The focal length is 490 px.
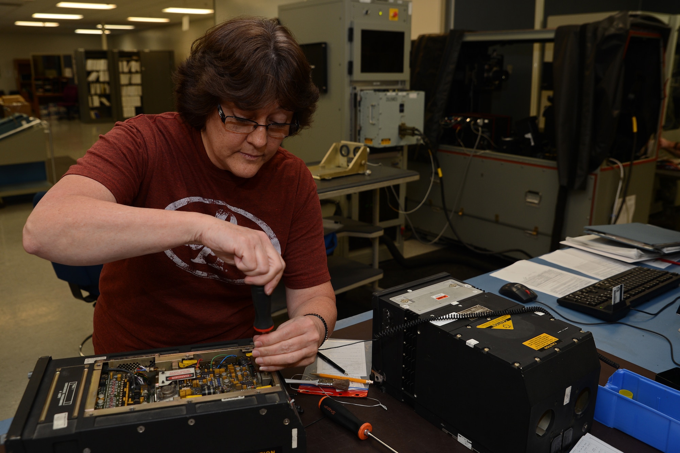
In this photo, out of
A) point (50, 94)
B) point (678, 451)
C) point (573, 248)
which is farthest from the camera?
point (50, 94)

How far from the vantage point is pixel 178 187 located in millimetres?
1080

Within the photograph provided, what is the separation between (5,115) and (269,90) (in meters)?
8.32

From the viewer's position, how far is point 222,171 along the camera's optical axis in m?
1.11

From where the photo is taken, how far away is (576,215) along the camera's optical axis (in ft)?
10.5

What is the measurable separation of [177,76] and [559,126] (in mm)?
2710

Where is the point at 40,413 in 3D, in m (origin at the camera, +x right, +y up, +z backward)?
(-0.41, -0.26, -0.67)

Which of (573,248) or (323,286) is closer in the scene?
(323,286)

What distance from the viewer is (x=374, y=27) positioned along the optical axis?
3314mm

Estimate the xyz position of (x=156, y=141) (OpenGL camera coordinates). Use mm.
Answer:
(-399, 185, -1070)

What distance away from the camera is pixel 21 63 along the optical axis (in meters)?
11.4

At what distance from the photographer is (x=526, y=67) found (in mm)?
4109

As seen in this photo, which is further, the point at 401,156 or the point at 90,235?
the point at 401,156

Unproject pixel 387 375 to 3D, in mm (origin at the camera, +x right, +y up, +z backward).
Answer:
(99, -312, -1030)

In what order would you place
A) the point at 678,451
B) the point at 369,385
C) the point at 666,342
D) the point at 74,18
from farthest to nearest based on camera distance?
the point at 74,18, the point at 666,342, the point at 369,385, the point at 678,451

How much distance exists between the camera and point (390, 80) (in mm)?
3539

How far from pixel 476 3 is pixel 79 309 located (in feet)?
14.2

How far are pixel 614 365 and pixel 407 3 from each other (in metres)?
2.98

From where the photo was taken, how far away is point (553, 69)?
10.4 ft

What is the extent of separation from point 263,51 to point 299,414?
70 cm

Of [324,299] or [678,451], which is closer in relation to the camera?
[678,451]

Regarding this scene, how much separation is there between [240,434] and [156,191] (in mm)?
579

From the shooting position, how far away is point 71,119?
1170 cm
